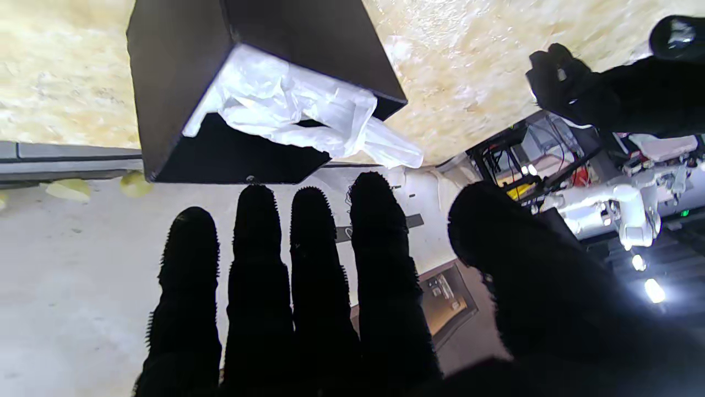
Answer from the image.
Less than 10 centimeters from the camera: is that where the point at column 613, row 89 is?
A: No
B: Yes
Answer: A
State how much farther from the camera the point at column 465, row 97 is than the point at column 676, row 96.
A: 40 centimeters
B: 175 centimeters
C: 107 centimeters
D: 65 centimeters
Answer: A
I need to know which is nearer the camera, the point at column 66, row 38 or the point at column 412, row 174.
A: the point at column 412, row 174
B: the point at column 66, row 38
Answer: B
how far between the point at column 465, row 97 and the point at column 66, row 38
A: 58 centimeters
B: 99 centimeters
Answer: A
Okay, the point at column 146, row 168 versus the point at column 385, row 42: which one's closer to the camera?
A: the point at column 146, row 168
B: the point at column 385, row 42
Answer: A
